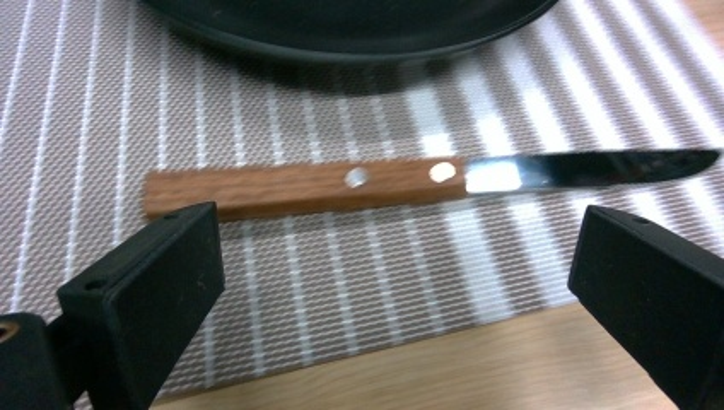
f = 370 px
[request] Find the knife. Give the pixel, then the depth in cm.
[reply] (x=410, y=175), 11.6 centimeters
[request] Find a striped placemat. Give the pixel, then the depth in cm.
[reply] (x=359, y=274), 11.3 centimeters
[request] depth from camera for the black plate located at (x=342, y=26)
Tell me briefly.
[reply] Maybe 14.6 centimeters.
